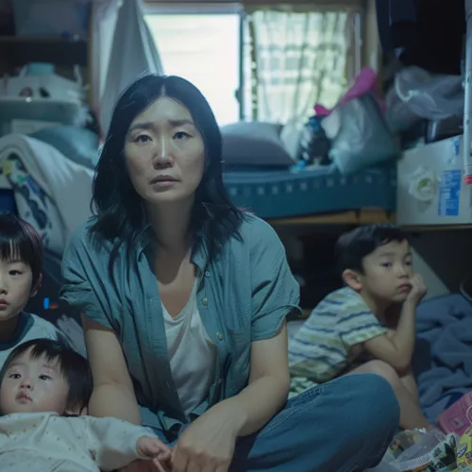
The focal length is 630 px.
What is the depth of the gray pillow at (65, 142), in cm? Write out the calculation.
Opposite edges: (33, 132), (95, 169)
Physical size ≈ 29.1 cm
Size in pixels = √((95 − 33)² + (169 − 132)²) = 72 px
Depth = focal length × physical size ÷ size in pixels = 630 × 29.1 ÷ 72 = 254.6 cm
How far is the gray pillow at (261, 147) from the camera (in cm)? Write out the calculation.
Opposite edges: (223, 160), (293, 160)
Physical size ≈ 29.4 cm
Size in pixels = 293 − 223 = 70 px
Depth = focal length × physical size ÷ size in pixels = 630 × 29.4 ÷ 70 = 264.6 cm
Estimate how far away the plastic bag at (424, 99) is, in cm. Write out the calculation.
Opposite edges: (385, 99), (463, 99)
Physical size ≈ 26.8 cm
Size in pixels = 463 − 385 = 78 px
Depth = focal length × physical size ÷ size in pixels = 630 × 26.8 ÷ 78 = 216.5 cm
